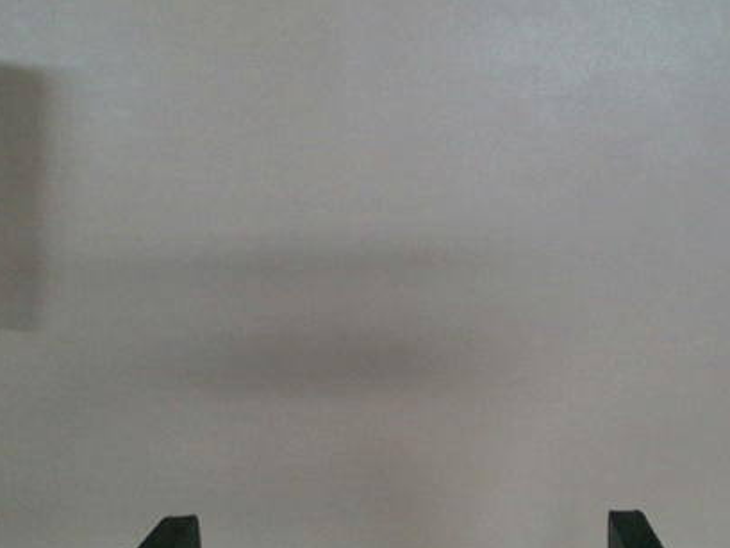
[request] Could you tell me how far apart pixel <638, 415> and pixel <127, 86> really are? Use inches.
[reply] 22.5 inches
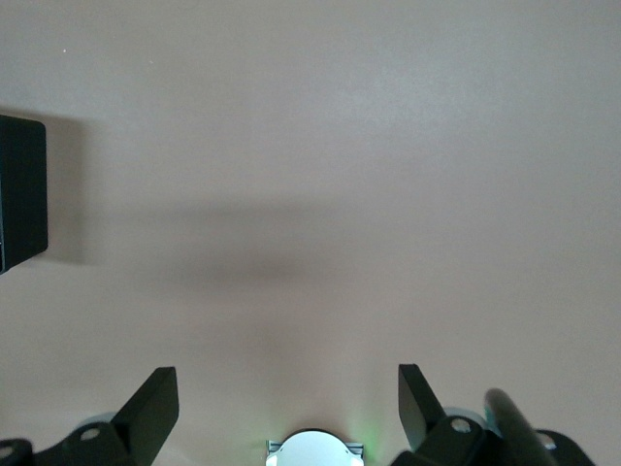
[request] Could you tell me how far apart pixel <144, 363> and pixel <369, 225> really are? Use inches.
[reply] 19.6 inches
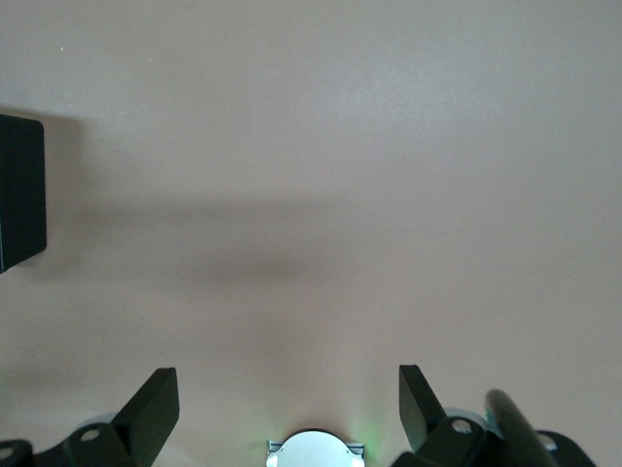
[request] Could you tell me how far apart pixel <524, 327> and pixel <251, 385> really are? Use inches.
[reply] 19.7 inches
